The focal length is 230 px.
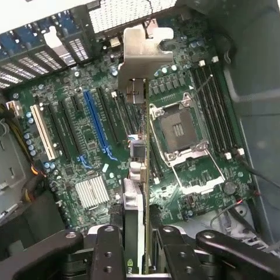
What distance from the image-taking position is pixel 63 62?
31.1 centimetres

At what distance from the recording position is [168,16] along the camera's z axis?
13.15 inches

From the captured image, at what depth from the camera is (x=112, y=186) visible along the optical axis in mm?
363

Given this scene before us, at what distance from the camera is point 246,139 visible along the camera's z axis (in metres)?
0.363

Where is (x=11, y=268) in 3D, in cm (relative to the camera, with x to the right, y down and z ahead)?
(-4.3, 4.3, 7.2)

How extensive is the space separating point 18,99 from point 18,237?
0.207 meters

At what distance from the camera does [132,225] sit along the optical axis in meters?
0.128

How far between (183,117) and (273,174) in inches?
5.64

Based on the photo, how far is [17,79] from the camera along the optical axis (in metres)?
0.308

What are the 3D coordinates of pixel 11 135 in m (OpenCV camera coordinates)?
(-0.189, -0.008, 0.323)

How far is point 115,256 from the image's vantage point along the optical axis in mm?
81

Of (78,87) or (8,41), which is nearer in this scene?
(8,41)

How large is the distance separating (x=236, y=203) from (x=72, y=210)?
0.846ft

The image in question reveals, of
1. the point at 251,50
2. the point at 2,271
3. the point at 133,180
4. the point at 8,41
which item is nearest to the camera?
the point at 2,271

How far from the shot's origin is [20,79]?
31.2 cm

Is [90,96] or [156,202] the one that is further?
[156,202]

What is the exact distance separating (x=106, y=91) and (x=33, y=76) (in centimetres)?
10.8
